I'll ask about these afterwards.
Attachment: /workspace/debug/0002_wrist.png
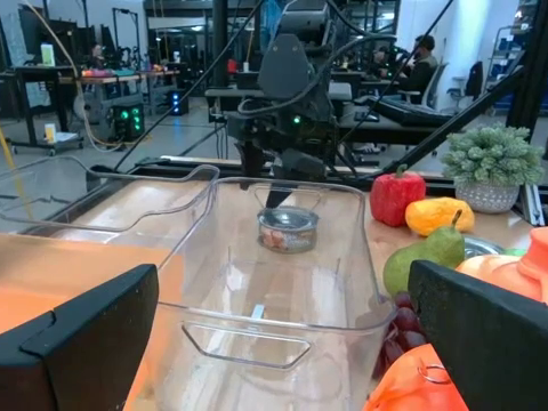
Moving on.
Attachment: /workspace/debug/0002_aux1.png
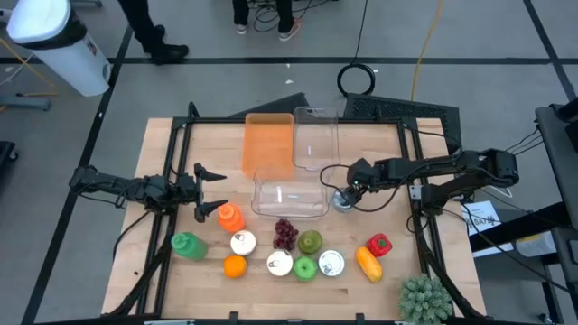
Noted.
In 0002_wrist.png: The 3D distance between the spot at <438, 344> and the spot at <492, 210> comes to 24.2 inches.
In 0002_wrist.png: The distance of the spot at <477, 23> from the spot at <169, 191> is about 167.0 inches.
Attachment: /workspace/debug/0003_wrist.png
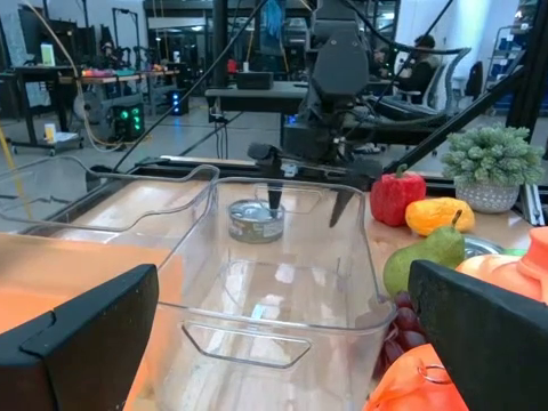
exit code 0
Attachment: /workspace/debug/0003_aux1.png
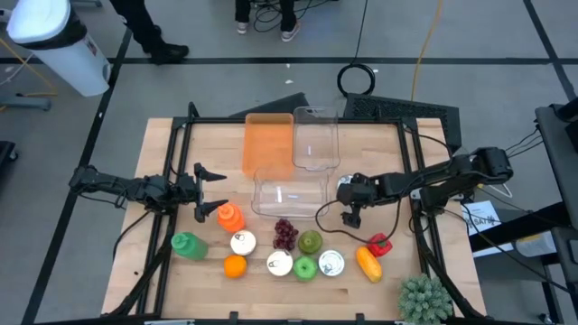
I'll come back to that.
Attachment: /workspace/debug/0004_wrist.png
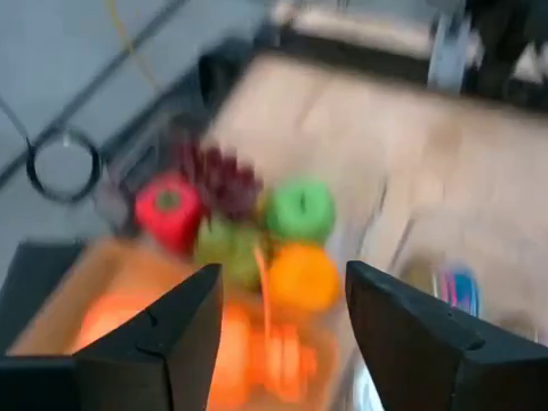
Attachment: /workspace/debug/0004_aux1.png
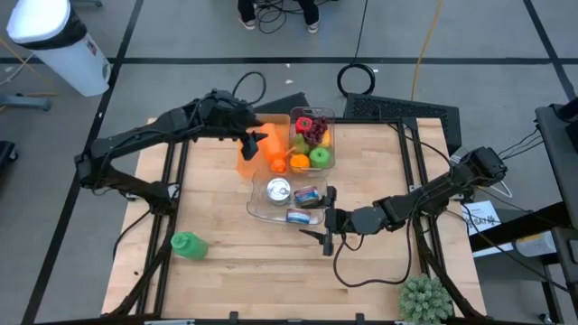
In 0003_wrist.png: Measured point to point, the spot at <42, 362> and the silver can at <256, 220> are 16.9 inches apart.
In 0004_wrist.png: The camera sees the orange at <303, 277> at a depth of 13.1 inches.
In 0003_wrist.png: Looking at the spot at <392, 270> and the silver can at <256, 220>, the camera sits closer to the spot at <392, 270>.
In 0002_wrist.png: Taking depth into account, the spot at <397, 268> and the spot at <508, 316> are 12.3 inches apart.
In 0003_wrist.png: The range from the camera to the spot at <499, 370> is 3.0 inches.
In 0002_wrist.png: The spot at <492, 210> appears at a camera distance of 24.6 inches.
